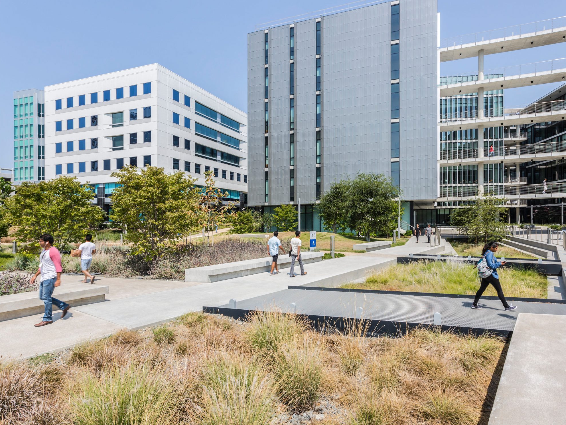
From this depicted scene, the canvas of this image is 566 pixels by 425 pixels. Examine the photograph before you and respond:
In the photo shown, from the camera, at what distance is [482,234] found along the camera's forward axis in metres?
25.6

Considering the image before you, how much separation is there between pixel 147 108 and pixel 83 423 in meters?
47.2

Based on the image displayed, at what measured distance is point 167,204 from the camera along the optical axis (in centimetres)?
1354

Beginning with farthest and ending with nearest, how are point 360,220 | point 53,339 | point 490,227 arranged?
point 360,220
point 490,227
point 53,339

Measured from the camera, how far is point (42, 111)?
60.8 metres

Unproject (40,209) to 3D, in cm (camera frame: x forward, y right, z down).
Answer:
(1651, -1084, -13)

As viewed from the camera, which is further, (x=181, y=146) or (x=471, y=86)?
(x=181, y=146)

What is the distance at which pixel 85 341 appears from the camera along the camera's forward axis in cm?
553

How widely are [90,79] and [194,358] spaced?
54364 mm

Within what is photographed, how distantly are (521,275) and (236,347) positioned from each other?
410 inches

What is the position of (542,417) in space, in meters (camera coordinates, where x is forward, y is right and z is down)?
(2.44, 2.01, 1.58)

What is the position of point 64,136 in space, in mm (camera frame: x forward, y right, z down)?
(50086, -29825, -10548)

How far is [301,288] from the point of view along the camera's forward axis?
9.84 meters

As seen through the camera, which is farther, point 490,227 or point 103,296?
point 490,227

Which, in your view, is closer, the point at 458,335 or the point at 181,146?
the point at 458,335

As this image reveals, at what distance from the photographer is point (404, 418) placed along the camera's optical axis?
3256 mm

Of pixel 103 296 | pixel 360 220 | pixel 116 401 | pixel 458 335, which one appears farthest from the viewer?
pixel 360 220

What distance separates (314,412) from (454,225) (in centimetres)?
3908

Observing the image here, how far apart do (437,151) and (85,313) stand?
40.2m

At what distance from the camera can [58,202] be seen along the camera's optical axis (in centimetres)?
1721

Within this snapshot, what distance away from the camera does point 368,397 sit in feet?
11.5

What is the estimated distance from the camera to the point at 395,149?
137 feet

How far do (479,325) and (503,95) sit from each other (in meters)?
61.7
